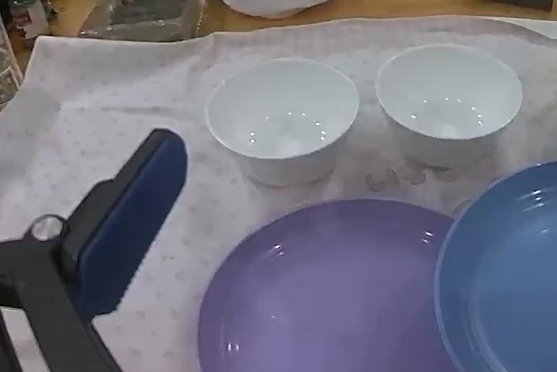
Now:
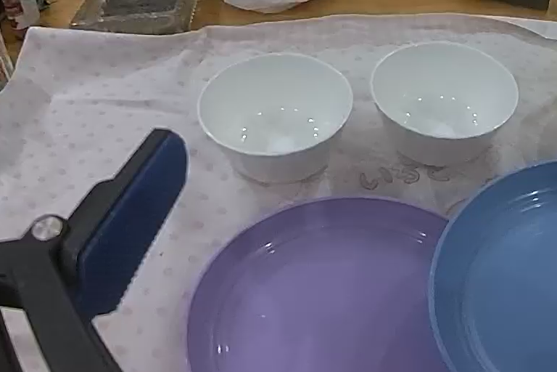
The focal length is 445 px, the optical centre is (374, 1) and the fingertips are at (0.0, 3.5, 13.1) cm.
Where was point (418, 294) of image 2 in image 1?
[425, 293]
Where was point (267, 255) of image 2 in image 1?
[276, 256]
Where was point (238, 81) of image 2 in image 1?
[245, 87]
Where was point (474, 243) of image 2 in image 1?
[480, 242]
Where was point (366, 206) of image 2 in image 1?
[373, 208]
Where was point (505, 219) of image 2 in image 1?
[510, 218]
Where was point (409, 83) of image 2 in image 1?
[414, 85]
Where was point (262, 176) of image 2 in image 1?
[271, 180]
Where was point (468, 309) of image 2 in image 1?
[474, 308]
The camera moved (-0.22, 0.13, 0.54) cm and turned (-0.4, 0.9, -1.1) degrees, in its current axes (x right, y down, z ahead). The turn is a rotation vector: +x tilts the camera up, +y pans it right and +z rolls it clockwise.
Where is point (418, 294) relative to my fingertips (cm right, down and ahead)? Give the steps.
In image 1: (425, 293)
Lens distortion: too large to triangulate
Estimated depth ≈ 24.0 cm
Right of the camera ≈ 2.8 cm
Down from the camera ≈ 18.7 cm
Offset = (right, down, depth) - fingertips = (2.8, 18.7, 24.0) - (0.0, 3.5, 13.1) = (2.8, 15.2, 10.9) cm
Between the fingers? no
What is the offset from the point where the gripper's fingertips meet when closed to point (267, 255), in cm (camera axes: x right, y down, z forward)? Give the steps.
In image 1: (276, 256)
Lens distortion: too large to triangulate
Estimated depth ≈ 25.2 cm
Right of the camera ≈ -7.0 cm
Down from the camera ≈ 16.6 cm
Offset = (right, down, depth) - fingertips = (-7.0, 16.6, 25.2) - (0.0, 3.5, 13.1) = (-7.0, 13.1, 12.1) cm
Between the fingers? no
